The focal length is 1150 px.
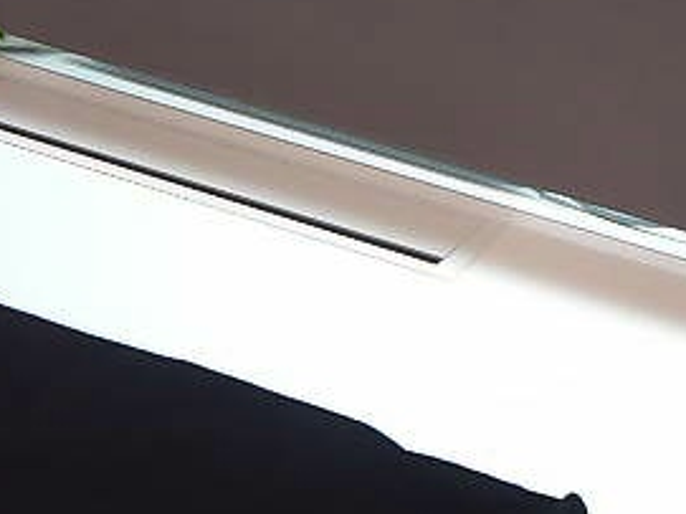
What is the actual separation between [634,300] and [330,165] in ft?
0.796

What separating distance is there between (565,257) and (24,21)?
45.6 cm

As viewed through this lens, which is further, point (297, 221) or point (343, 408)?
point (297, 221)

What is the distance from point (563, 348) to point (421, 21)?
0.273 m

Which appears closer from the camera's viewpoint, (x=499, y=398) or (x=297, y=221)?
(x=499, y=398)

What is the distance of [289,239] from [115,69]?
0.325 meters

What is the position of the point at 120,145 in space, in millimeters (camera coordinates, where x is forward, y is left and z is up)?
(778, 143, 73)

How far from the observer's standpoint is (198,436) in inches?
17.48

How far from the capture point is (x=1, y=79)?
2.858 ft

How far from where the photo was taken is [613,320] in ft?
2.103

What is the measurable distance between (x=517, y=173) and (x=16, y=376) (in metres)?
0.399

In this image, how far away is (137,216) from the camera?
67.5cm

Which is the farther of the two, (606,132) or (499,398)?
(606,132)

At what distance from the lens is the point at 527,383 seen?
0.554 m

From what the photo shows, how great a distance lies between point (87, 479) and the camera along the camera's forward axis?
419mm

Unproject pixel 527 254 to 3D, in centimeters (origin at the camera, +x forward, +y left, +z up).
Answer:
(71.2, -11.5, 0.1)

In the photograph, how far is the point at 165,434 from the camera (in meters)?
0.444

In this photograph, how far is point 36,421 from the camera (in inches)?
17.66

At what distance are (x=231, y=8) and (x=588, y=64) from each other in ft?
0.850

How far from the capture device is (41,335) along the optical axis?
51.0 centimetres

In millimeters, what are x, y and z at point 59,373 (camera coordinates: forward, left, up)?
(480, 111, -46)
